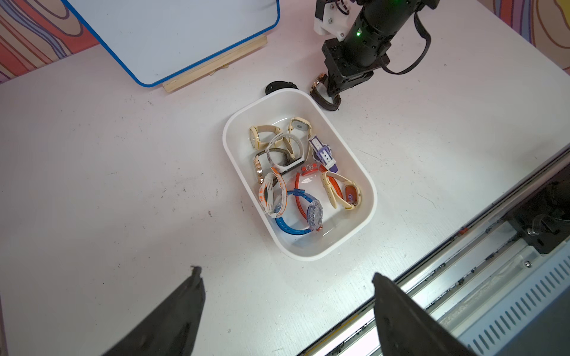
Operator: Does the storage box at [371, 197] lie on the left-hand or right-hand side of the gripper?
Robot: Right
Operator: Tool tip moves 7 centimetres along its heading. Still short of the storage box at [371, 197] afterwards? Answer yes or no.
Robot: Yes
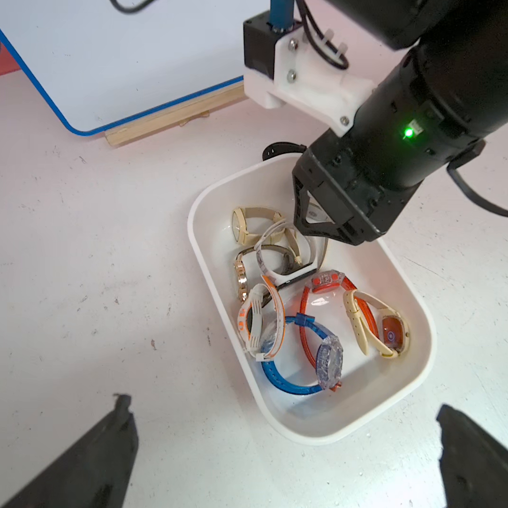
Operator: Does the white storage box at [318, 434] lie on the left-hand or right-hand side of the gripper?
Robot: Right
